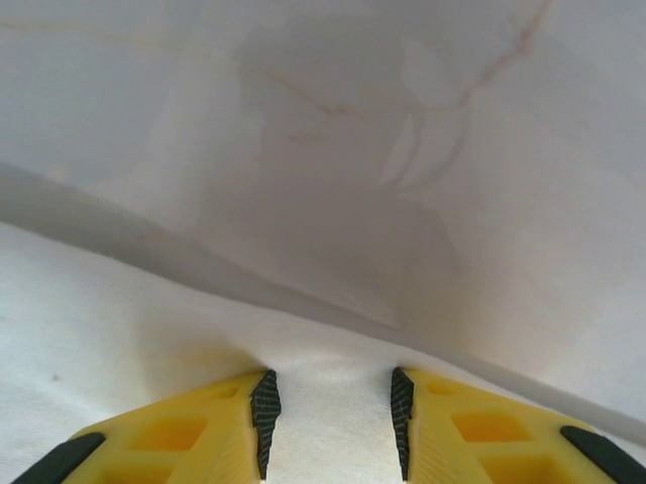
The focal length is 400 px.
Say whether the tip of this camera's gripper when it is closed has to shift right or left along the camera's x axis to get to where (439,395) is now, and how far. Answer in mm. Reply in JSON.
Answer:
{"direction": "right", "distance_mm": 20}

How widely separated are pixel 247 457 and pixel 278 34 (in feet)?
0.259

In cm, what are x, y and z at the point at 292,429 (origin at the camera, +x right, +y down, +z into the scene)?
(-0.8, 4.6, 9.6)

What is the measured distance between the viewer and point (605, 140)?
75 millimetres

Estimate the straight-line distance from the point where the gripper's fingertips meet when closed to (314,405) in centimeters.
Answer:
0.5

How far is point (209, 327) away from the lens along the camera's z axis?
0.287ft

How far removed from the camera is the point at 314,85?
71 mm

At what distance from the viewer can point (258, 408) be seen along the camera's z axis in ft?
0.281

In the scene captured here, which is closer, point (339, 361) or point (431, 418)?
point (431, 418)

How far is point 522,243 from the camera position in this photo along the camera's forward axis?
0.269 feet

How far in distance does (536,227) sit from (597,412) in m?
0.055

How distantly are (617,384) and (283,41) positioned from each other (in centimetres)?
10.8

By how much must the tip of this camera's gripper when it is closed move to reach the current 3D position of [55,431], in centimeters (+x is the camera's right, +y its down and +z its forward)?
(-6.8, 1.2, 0.4)

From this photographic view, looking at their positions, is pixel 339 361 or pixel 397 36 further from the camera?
pixel 339 361

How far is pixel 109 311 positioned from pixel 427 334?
7.0 centimetres

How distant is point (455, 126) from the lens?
0.242 feet

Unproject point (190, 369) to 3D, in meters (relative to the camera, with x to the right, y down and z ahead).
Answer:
(-0.031, 0.030, 0.092)

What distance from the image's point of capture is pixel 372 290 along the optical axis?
0.281ft

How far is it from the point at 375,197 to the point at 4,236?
0.076m

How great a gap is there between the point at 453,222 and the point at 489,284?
0.056 feet

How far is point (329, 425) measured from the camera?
0.096 metres

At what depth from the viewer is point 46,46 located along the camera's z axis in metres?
0.069

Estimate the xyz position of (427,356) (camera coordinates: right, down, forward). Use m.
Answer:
(0.024, 0.026, 0.091)
